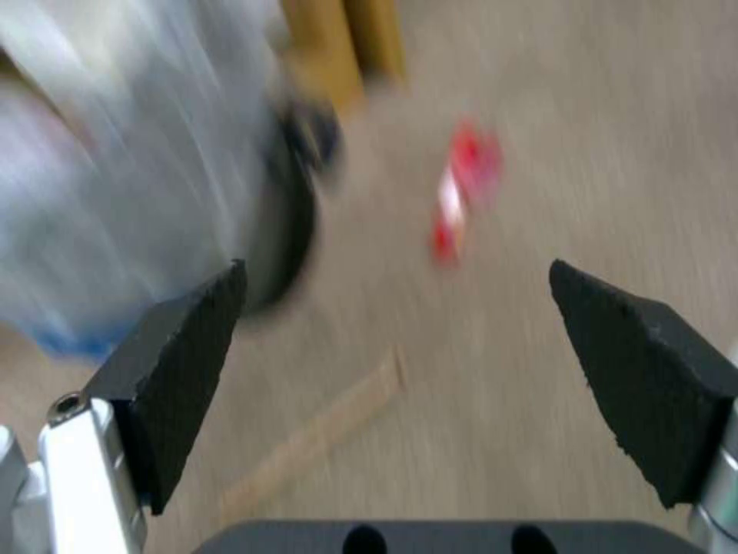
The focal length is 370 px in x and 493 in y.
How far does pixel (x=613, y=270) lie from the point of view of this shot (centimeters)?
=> 39.8cm.
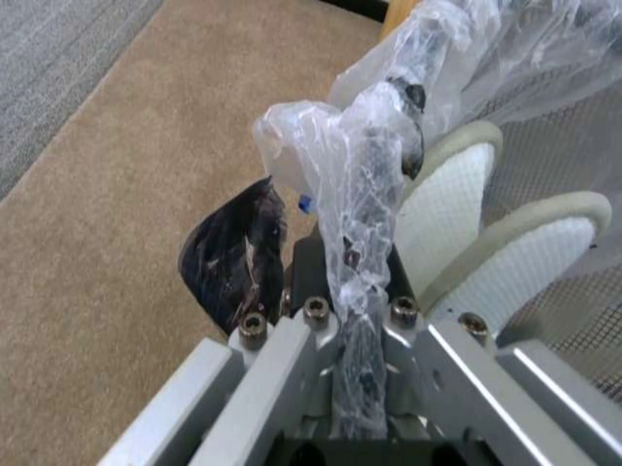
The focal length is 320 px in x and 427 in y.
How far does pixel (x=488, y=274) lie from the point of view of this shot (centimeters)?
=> 14.1cm.
